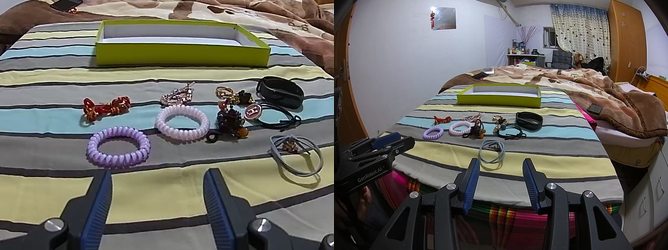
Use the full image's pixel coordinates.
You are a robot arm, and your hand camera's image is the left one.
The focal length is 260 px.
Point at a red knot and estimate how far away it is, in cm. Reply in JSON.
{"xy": [103, 107], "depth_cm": 26.5}
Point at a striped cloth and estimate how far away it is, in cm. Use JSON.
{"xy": [33, 190], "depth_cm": 17.2}
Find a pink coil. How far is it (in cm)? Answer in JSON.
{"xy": [182, 123], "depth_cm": 25.5}
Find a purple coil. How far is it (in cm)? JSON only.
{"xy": [118, 147], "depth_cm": 22.2}
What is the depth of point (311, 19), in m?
1.137
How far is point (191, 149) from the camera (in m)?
0.221
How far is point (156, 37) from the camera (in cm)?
47.7
